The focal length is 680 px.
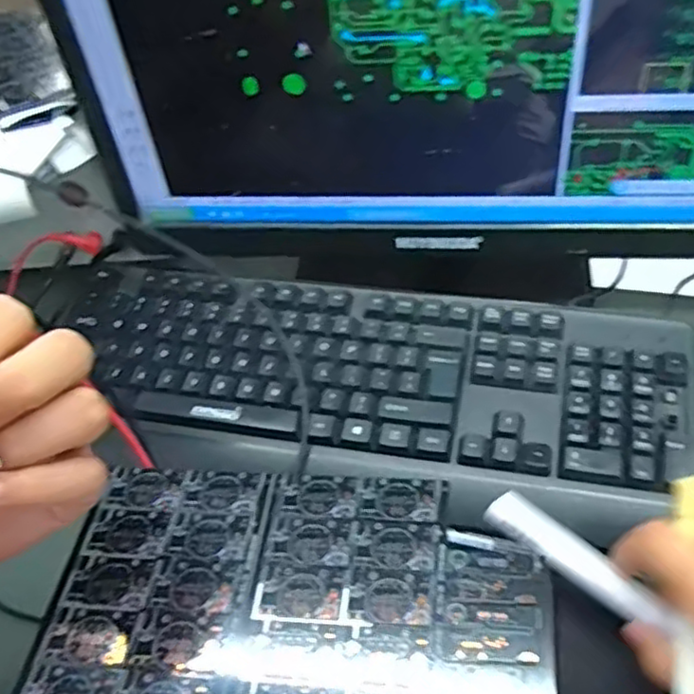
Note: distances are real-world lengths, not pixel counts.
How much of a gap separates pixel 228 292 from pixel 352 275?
9.6 cm

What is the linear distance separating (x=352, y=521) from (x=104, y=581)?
110 mm

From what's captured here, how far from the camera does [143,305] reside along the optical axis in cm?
49.8

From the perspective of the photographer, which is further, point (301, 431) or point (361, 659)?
point (301, 431)

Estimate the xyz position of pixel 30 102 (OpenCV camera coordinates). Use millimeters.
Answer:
(-196, -151, 450)

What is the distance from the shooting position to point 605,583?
32.7cm

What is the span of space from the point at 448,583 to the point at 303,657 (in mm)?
66

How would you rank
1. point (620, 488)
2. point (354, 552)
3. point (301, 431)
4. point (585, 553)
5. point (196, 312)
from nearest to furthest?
point (354, 552) < point (585, 553) < point (620, 488) < point (301, 431) < point (196, 312)

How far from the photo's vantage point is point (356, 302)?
0.475m

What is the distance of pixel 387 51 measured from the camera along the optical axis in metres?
0.390

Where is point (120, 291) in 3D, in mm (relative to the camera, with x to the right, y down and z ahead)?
(-163, -39, 508)

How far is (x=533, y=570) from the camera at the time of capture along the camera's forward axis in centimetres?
27.8

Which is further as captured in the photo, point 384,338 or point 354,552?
point 384,338

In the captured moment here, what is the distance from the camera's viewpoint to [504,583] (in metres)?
0.275

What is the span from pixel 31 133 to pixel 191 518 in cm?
27.9

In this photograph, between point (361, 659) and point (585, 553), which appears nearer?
point (361, 659)

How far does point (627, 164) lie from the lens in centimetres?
40.6

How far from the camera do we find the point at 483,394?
423 millimetres

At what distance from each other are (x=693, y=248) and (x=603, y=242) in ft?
0.189

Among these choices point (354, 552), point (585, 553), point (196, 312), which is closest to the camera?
point (354, 552)

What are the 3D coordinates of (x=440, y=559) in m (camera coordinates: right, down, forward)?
(0.040, 0.092, 0.285)

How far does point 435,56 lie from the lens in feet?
1.267

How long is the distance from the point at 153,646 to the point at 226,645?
0.030 meters
